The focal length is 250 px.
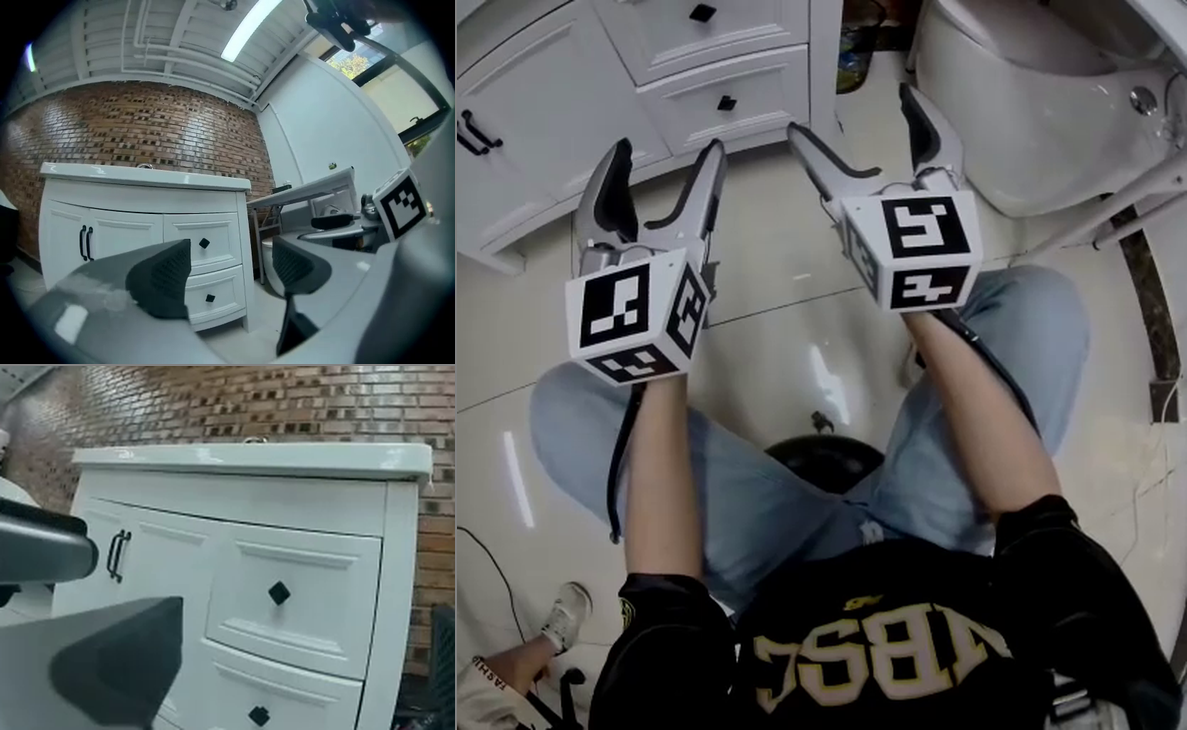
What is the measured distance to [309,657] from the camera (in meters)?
0.389

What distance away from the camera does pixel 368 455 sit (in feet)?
1.055

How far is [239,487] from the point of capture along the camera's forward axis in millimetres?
480

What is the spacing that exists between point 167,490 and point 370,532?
447mm

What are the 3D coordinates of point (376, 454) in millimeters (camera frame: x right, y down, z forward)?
(221, -135, 315)

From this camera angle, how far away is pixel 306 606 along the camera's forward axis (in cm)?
39.9

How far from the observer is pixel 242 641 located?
45.6 cm

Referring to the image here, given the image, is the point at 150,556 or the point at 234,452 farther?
the point at 150,556

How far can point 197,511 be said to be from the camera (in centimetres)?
53.5

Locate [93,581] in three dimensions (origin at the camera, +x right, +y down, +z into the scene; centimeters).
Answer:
(-37.6, 10.3, 72.8)

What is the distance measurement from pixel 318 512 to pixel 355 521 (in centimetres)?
6.3

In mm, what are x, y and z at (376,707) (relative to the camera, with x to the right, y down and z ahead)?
(202, 253, 324)

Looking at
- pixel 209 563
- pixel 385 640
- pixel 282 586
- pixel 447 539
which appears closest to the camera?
pixel 385 640

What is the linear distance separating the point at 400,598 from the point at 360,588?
0.202 feet

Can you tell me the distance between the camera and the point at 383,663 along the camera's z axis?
32.4 centimetres

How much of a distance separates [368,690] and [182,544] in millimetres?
428

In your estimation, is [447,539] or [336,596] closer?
[336,596]

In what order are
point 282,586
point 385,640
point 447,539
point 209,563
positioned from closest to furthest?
point 385,640 → point 282,586 → point 209,563 → point 447,539

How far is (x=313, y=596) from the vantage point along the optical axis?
39.3 cm

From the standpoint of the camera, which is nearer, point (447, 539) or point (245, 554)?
point (245, 554)

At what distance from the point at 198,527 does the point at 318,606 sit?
0.276 m

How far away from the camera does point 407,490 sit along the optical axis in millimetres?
312

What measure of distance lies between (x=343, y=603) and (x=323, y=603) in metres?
0.032
